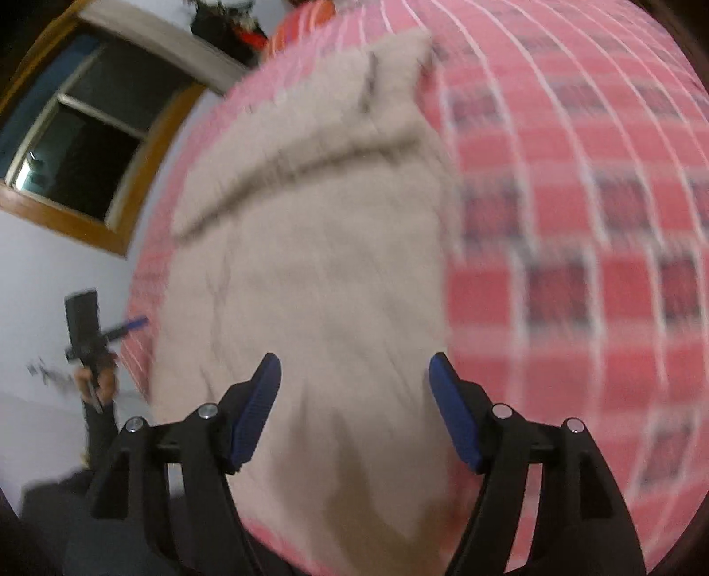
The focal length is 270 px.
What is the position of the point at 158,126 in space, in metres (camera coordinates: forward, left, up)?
(1.254, 1.420, 1.175)

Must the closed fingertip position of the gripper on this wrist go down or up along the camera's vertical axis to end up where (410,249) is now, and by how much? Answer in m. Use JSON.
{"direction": "up", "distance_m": 0.062}

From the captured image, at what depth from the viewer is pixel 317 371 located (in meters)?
0.18

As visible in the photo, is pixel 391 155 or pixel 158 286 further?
pixel 158 286

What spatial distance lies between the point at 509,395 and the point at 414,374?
0.05m

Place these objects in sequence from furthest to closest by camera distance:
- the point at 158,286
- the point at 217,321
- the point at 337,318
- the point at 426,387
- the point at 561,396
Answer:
the point at 158,286, the point at 217,321, the point at 337,318, the point at 426,387, the point at 561,396

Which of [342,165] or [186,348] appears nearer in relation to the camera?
[342,165]

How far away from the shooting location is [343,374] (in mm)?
167

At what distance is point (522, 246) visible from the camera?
0.407ft

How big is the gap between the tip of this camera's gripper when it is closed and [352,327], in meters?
0.04

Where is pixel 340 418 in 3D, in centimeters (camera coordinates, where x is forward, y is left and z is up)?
(16.0, 1.1, -8.1)

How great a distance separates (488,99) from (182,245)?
1.564ft

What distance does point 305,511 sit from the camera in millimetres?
154

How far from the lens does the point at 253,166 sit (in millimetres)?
270

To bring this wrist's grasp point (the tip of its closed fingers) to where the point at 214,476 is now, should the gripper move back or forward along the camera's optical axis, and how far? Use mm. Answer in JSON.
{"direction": "back", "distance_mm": 80}

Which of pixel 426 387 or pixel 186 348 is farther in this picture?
pixel 186 348

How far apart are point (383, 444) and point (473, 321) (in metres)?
0.09

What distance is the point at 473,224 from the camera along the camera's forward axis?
0.14 metres

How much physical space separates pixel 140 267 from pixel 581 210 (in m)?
0.97

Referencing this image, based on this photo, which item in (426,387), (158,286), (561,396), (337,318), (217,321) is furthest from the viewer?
(158,286)

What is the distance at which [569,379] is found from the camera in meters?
0.10

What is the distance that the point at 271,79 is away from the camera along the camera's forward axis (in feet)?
1.43

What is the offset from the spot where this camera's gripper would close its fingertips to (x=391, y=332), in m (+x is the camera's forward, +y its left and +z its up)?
(0.027, -0.018, 0.013)

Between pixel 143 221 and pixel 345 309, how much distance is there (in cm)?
181.5

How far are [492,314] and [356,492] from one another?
137mm

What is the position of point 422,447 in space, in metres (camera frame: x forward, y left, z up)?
(0.128, -0.036, -0.085)

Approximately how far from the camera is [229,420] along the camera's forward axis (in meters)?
0.07
